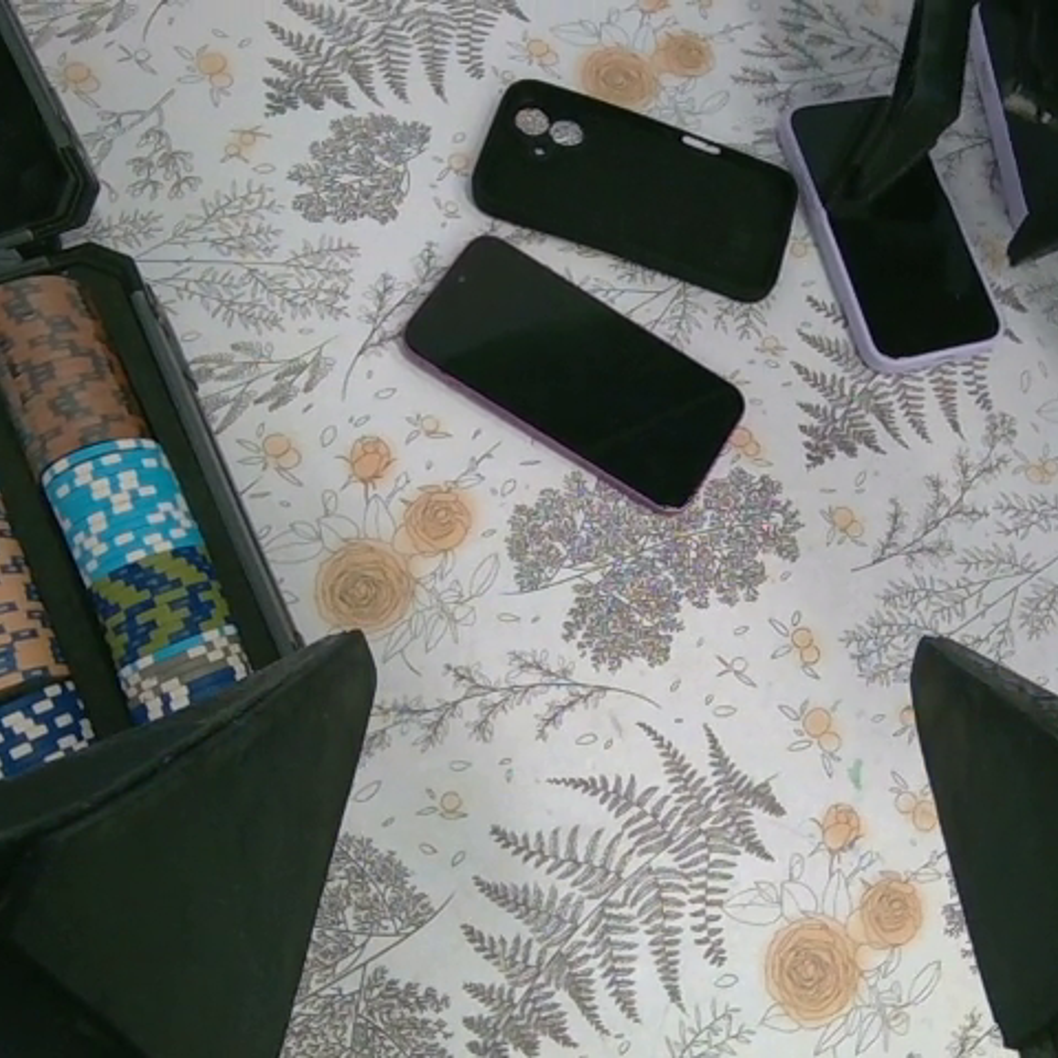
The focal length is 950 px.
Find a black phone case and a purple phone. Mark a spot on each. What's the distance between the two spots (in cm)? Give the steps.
Black phone case: pixel (649, 192), depth ~ 45.8 cm
Purple phone: pixel (512, 331), depth ~ 42.1 cm
Offset in the image plane ~ 9.7 cm
Depth offset = 45.8 - 42.1 = 3.7 cm
Distance = sqrt(offset in the image plane**2 + depth offset**2) = sqrt(9.7**2 + 3.7**2) = 10.4 cm
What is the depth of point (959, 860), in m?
0.13
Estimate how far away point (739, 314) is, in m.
0.46
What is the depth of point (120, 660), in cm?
30.3
